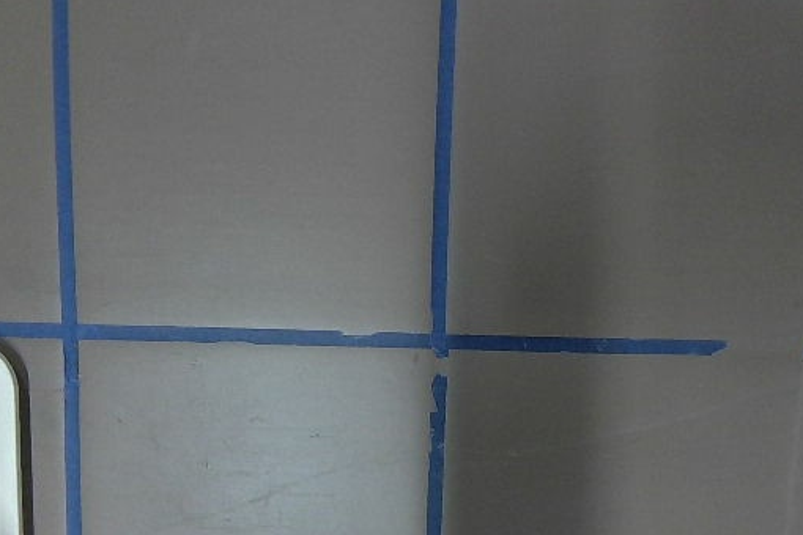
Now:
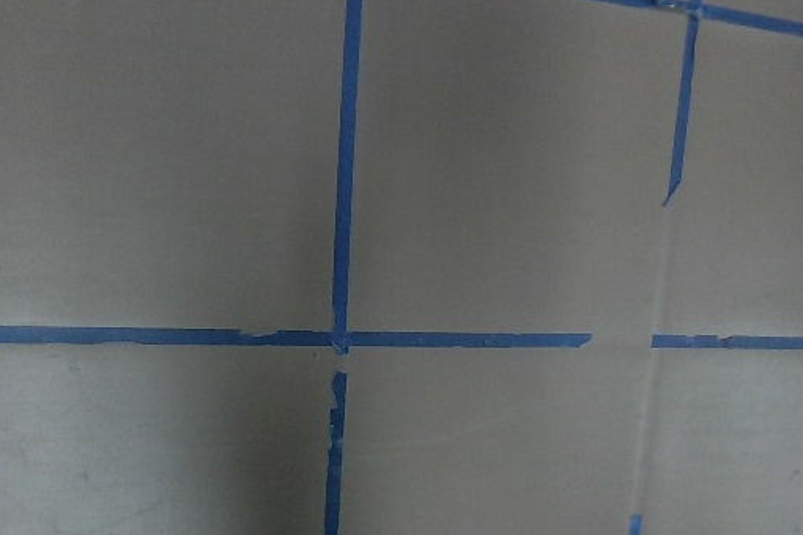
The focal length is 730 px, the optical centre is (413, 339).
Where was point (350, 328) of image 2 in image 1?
[449, 330]
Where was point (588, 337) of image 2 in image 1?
[721, 344]
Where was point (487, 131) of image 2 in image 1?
[595, 123]
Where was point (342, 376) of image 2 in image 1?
[442, 380]
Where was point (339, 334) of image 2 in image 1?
[438, 336]
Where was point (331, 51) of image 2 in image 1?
[427, 57]
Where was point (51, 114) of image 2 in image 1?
[177, 138]
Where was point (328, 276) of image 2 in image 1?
[426, 278]
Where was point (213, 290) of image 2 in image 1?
[316, 293]
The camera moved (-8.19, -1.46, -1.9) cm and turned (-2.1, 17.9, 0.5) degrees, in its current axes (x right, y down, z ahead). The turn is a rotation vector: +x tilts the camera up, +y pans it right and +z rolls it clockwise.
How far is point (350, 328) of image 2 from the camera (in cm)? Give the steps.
Match in image 1: (449, 330)
Lens distortion: small
With the camera's turn undone = (449, 330) rotated by (2.1, -17.9, -0.5) degrees = (216, 303)
Parallax in x = 216 − 350 = -134 px
Pixels from centre = 216 − 413 = -197 px
Depth = (focal length × move right − pixels from centre × move ahead) ÷ parallax = (730 × (-8.19) − (-197) × (-1.9)) ÷ (-134) = (-5978.7 − 374.3) ÷ (-134) = -6353 ÷ (-134) = 47.4 cm
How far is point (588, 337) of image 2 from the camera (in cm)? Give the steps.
Match in image 1: (721, 344)
Lens distortion: small
With the camera's turn undone = (721, 344) rotated by (2.1, -17.9, -0.5) degrees = (477, 316)
Parallax in x = 477 − 588 = -111 px
Pixels from centre = 477 − 413 = 64 px
Depth = (focal length × move right − pixels from centre × move ahead) ÷ parallax = (730 × (-8.19) − 64 × (-1.9)) ÷ (-111) = (-5978.7 − (-121.6)) ÷ (-111) = -5857.1 ÷ (-111) = 52.8 cm
